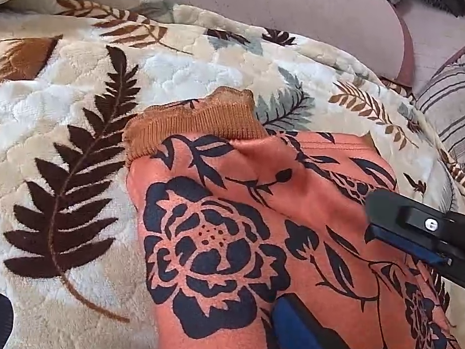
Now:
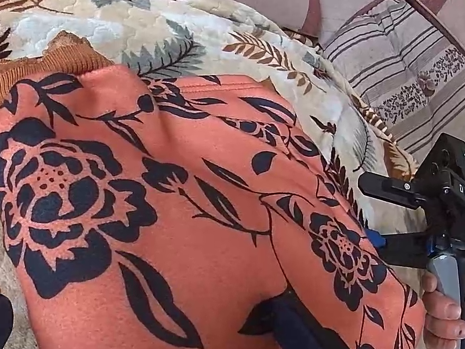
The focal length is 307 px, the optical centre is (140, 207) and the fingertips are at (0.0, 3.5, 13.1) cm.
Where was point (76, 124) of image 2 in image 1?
[224, 187]
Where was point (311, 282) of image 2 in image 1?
[401, 347]
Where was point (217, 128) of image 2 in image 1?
[334, 191]
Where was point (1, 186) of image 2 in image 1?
[157, 231]
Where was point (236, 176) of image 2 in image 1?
[349, 244]
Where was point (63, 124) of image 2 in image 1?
[213, 185]
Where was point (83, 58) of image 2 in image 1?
[235, 122]
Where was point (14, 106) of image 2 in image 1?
[171, 161]
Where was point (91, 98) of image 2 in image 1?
[241, 162]
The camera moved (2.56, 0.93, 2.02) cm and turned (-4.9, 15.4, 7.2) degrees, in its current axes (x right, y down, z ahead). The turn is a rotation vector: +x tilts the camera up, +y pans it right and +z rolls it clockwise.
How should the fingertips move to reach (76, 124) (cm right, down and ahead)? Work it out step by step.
Same point in image 1: (224, 187)
Lens distortion: too large to triangulate
Depth by eye: about 12.6 cm
Right of the camera = (x - centre x) * depth / focal length = (76 - 140) * 12.6 / 307 = -2.6 cm
Down from the camera = (y - centre y) * depth / focal length = (124 - 207) * 12.6 / 307 = -3.4 cm
From the fingertips = (right, down, depth) - fingertips = (-2.6, -3.4, 12.6) - (0.0, 3.5, 13.1) = (-2.6, -6.9, -0.5) cm
Would closing now pinch that exact spot? no
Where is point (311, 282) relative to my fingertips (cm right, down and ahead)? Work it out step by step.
Same point in image 1: (401, 347)
Lens distortion: too large to triangulate
Depth by eye: about 12.7 cm
Right of the camera: about 8.2 cm
Down from the camera: about 3.6 cm
From the fingertips = (right, down, depth) - fingertips = (8.2, 3.6, 12.7) - (0.0, 3.5, 13.1) = (8.2, 0.1, -0.4) cm
Would closing now pinch that exact spot? no
